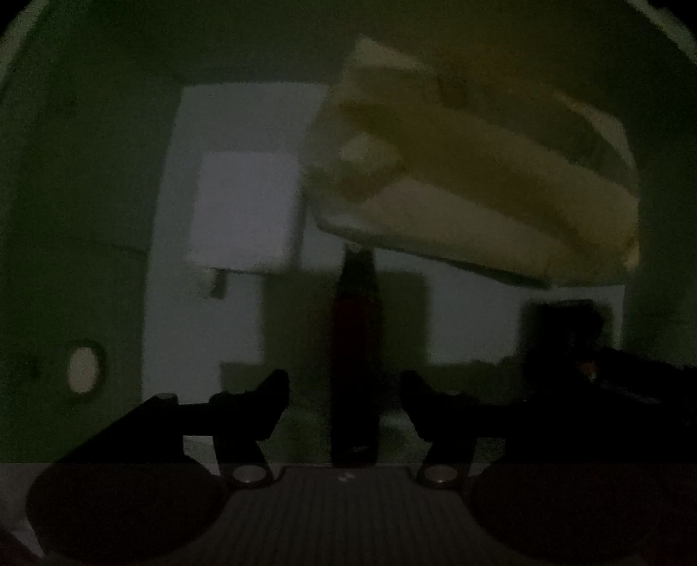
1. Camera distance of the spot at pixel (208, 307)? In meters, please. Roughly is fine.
~0.16 meters
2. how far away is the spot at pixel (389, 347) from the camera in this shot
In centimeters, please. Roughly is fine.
~17 centimeters
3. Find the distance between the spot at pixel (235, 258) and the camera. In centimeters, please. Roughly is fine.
~15 centimeters
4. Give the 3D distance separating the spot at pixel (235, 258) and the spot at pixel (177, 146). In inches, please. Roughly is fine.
~3 inches
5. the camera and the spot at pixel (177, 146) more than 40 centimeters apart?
nope
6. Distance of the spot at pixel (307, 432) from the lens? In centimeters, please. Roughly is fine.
~17 centimeters
